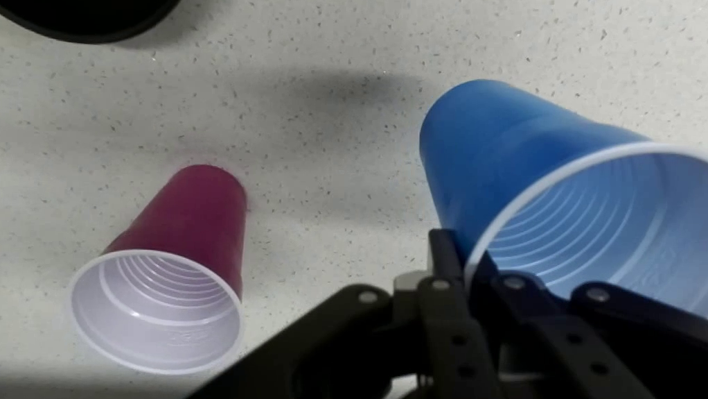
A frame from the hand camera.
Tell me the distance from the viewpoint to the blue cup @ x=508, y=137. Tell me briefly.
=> Looks like 16.1cm.
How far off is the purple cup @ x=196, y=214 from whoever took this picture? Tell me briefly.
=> Its depth is about 29.1cm.
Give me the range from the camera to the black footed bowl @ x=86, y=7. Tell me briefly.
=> 26.3cm or so.
